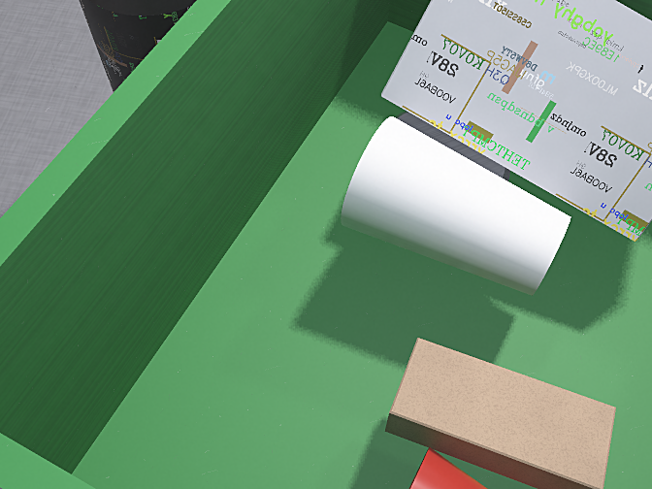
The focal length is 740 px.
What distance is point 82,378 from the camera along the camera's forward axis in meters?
0.354

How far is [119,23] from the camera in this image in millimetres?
352

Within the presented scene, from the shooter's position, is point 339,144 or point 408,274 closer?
point 408,274

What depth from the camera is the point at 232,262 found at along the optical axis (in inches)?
17.68

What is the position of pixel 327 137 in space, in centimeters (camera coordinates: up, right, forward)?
(7.2, 0.1, 49.5)

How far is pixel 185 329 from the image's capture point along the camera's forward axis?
0.428m

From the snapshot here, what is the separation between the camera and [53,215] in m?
0.275

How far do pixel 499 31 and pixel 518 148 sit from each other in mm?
62

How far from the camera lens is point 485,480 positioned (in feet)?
1.269

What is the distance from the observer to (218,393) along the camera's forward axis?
1.345 ft

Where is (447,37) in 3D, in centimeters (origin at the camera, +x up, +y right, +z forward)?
(10.7, 6.3, 38.1)

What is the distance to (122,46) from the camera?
0.366 meters

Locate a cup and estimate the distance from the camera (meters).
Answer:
(451, 210), 0.367 meters

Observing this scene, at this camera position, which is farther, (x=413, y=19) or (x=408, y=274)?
(x=413, y=19)

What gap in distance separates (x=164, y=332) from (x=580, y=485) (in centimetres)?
23.2

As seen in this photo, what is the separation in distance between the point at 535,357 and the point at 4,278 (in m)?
0.284

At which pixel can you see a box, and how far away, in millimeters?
[570, 97], 376 millimeters

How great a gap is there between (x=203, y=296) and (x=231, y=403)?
6.7cm
